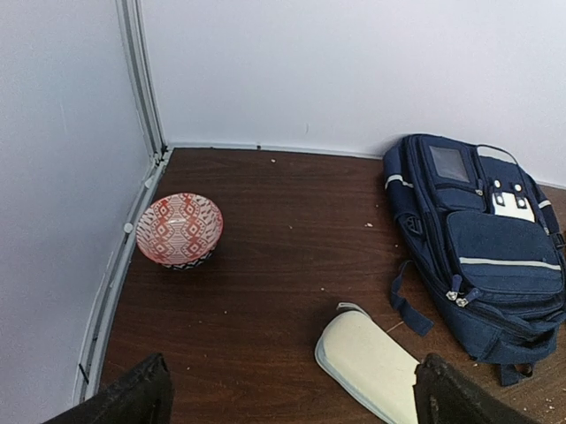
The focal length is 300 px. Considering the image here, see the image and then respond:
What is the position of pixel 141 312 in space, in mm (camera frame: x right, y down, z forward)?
(-193, 119, 342)

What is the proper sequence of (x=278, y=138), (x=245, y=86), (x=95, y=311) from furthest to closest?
(x=278, y=138) > (x=245, y=86) > (x=95, y=311)

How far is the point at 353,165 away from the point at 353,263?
0.22 meters

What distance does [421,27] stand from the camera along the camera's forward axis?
1.290 ft

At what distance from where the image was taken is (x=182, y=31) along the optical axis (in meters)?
0.41

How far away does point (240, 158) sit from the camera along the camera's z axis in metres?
0.55

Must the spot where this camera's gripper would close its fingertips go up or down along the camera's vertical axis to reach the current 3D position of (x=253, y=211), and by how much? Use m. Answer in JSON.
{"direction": "up", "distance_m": 0.068}

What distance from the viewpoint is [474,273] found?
0.35 meters

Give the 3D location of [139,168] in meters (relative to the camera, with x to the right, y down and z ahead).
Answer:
(-0.289, -0.101, 0.514)

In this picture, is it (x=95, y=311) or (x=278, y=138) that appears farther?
(x=278, y=138)

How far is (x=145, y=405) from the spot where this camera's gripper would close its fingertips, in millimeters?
51

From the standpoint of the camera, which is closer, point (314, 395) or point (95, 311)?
point (314, 395)

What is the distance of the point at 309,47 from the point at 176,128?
0.31 m

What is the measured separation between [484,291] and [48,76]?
60.0 cm

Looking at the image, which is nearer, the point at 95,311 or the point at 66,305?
the point at 66,305

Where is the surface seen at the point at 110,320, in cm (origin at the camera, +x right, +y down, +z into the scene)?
(-23.6, 13.0, 32.8)

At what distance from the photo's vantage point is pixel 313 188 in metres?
0.51

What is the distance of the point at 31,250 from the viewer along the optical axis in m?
0.23

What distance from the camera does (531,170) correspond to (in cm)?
60.8

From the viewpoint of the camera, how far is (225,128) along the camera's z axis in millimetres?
563

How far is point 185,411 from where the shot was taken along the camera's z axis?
0.893 ft

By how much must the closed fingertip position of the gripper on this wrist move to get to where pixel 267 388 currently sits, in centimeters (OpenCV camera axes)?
(-2.7, 13.6, 20.7)

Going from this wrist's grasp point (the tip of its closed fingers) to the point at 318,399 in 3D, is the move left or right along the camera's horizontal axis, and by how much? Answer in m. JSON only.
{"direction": "right", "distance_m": 0.031}

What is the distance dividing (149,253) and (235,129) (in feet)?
1.04

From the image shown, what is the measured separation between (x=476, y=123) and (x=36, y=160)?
2.425ft

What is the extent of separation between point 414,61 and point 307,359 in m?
0.50

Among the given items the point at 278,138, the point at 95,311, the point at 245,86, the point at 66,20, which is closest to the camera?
the point at 66,20
